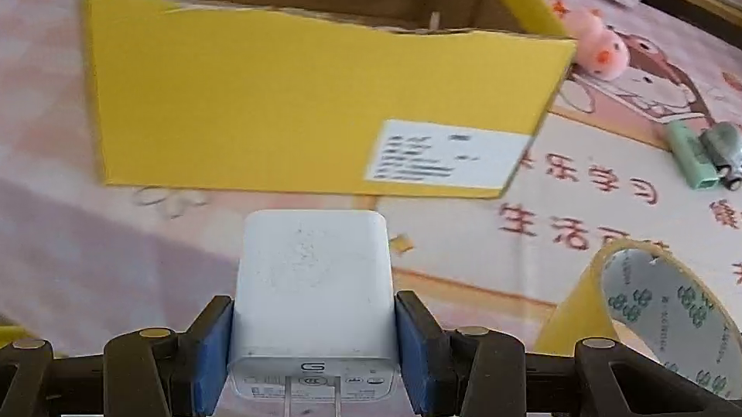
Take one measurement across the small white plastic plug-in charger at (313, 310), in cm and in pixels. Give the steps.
Actual span ≈ 4.7 cm
Edges: (313, 210), (313, 401)
Apparent span = 401 − 210 = 191 px
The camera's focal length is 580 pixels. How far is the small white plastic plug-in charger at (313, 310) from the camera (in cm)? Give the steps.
Depth = focal length × actual span / apparent span = 580 × 4.7 / 191 = 14.3 cm
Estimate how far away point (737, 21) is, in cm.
67.0
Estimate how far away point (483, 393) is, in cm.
7.8
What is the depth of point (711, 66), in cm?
58.9
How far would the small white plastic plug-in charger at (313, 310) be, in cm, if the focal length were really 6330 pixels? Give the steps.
Depth = focal length × actual span / apparent span = 6330 × 4.7 / 191 = 155.8 cm
